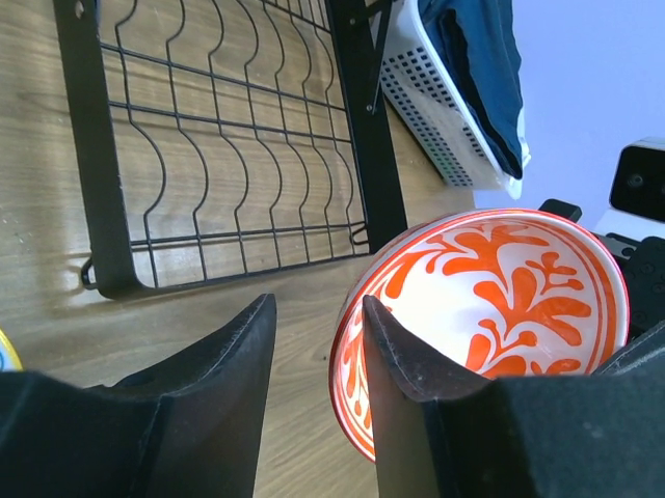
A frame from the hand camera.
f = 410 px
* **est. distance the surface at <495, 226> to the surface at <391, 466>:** 107 mm
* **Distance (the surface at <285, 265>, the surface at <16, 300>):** 202 mm
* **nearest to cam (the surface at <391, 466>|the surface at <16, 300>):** The surface at <391, 466>
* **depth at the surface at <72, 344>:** 238 mm
